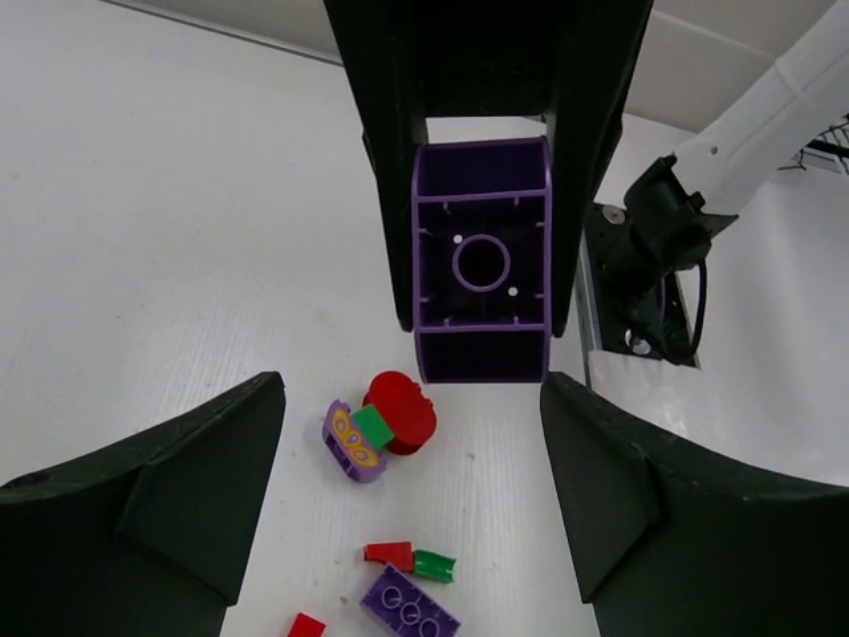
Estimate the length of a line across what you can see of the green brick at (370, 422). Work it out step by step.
True size ~ 3.2 cm
Endpoints: (361, 409), (385, 445)
Apparent size = sqrt((385 - 361)**2 + (445 - 409)**2) = 43 px
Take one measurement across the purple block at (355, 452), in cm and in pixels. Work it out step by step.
True size ~ 5.9 cm
Endpoints: (328, 412), (373, 479)
Apparent size = sqrt((373 - 328)**2 + (479 - 412)**2) = 81 px
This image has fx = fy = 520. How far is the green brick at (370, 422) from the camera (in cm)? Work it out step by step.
Distance from the camera = focal length * true size / apparent size = 520 * 3.2 / 43 = 38.7 cm
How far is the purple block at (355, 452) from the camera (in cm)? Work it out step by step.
Distance from the camera = focal length * true size / apparent size = 520 * 5.9 / 81 = 37.9 cm
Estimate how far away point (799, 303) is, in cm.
64.1
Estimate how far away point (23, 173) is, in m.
0.441
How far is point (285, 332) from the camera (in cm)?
43.7
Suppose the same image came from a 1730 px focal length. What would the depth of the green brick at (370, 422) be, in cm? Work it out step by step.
Distance from the camera = focal length * true size / apparent size = 1730 * 3.2 / 43 = 128.7 cm
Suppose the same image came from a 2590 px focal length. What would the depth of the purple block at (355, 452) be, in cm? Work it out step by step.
Distance from the camera = focal length * true size / apparent size = 2590 * 5.9 / 81 = 188.7 cm
